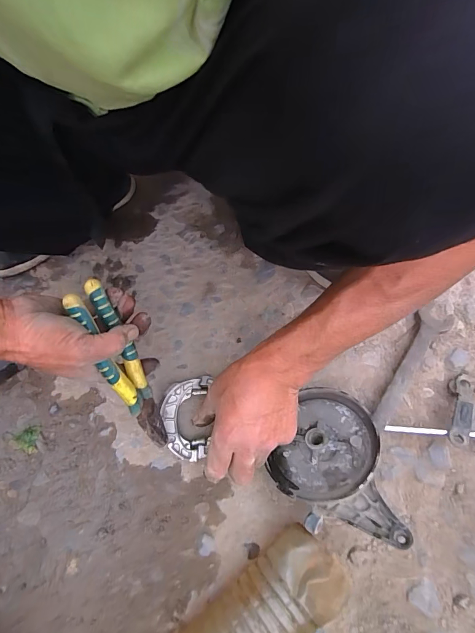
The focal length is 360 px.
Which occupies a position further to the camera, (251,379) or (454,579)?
(454,579)

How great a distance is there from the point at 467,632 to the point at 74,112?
62.7 cm

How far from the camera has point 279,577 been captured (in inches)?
13.02

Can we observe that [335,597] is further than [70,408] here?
No

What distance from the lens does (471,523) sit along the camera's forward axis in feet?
1.369

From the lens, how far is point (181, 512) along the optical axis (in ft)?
1.348

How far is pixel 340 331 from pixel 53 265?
435 mm

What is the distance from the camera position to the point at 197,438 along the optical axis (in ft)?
1.431

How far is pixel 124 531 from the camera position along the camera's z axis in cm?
40.3

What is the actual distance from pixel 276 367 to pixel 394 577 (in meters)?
0.275

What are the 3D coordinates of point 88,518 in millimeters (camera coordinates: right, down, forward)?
(-177, 239, 405)

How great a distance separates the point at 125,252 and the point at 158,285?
8.2 cm

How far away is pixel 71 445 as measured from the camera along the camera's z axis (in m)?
0.436

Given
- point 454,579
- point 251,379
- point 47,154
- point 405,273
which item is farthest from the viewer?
point 47,154

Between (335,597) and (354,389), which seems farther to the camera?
(354,389)

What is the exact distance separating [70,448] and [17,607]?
17.0cm

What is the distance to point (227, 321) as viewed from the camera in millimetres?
501

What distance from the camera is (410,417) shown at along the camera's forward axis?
45.7cm

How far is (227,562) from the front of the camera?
39.0 centimetres

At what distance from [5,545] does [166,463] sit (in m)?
0.205

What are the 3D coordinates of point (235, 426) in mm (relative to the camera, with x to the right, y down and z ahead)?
(-4, 107, 343)

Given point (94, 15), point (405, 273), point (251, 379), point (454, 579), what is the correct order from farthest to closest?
point (454, 579) → point (251, 379) → point (405, 273) → point (94, 15)

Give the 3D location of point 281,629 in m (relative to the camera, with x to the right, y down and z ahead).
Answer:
(0.037, 0.279, 0.315)
